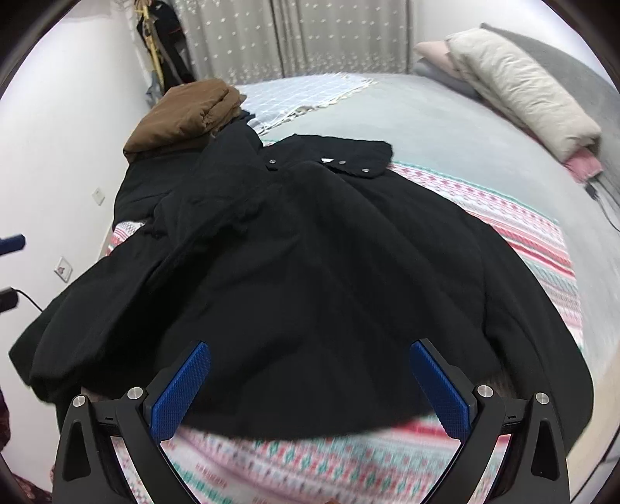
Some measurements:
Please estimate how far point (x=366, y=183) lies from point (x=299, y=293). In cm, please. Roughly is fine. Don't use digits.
Twenty-seven centimetres.

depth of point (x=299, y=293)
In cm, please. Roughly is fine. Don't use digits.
Twenty-six centimetres.

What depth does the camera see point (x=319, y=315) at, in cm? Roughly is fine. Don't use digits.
Twenty-five centimetres.

